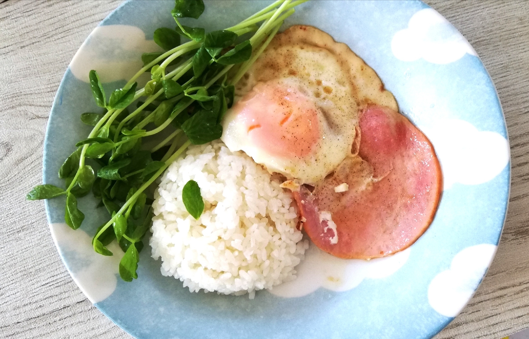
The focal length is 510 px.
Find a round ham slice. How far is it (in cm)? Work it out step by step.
Position in the image: (375, 191)
Edges: (328, 252), (420, 132)
Apparent size = √((420 − 328)² + (252 − 132)²) = 151 px
Real size ≈ 8.4 cm
Distance from the camera = focal length × real size / apparent size = 510 × 8.4 / 151 = 28.4 cm
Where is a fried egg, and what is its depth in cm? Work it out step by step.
Position in the image: (302, 104)
Edges: (251, 157), (351, 52)
Apparent size = √((351 − 251)² + (157 − 52)²) = 145 px
Real size ≈ 8.0 cm
Distance from the camera = focal length × real size / apparent size = 510 × 8.0 / 145 = 28.1 cm
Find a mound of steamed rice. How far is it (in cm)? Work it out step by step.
Position in the image: (226, 225)
Edges: (167, 169), (287, 280)
Apparent size = √((287 − 167)² + (280 − 169)²) = 163 px
Real size ≈ 8.9 cm
Distance from the camera = focal length × real size / apparent size = 510 × 8.9 / 163 = 27.8 cm
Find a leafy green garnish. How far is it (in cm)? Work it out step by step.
Position in the image: (192, 199)
Edges: (188, 180), (197, 218)
Apparent size = √((197 − 188)² + (218 − 180)²) = 39 px
Real size ≈ 2.0 cm
Distance from the camera = focal length × real size / apparent size = 510 × 2.0 / 39 = 26.2 cm
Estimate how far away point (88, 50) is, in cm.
26.4
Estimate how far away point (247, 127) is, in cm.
27.8
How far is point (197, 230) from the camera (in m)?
0.277
